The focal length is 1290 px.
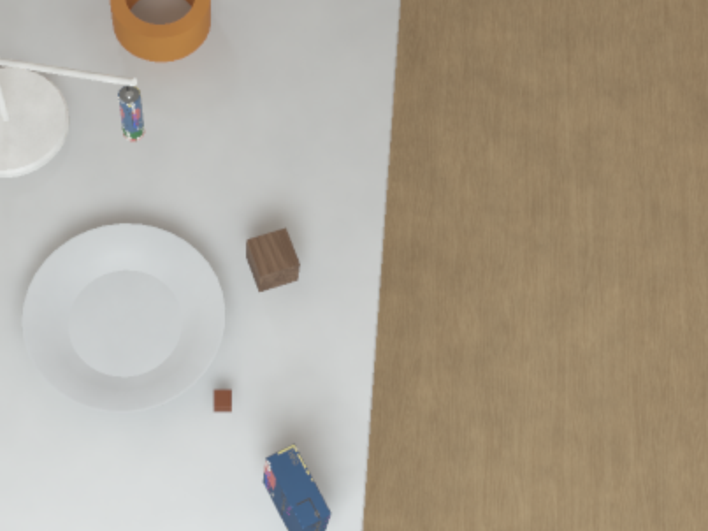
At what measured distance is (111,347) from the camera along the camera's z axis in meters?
1.253

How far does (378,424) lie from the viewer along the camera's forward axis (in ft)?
6.559

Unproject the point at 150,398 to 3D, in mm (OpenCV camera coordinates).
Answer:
(-194, 126, 1220)

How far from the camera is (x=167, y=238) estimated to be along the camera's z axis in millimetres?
1285

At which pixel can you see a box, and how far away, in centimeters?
[296,496], 112.7 centimeters

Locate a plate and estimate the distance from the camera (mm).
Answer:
(123, 319), 1266 mm

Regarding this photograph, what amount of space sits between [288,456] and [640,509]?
0.995 meters

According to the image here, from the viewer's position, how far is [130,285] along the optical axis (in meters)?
1.280

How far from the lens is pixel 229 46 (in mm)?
1410

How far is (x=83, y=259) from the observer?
1.277 m

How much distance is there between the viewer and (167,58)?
1.389 metres

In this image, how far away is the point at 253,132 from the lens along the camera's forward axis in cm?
136.9

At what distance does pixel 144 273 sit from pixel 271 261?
0.432 feet

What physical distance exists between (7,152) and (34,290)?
165 mm

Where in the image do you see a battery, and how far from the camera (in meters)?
[130, 113], 1.170 meters

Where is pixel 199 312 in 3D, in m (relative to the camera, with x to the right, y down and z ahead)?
(-0.153, 0.046, 1.268)
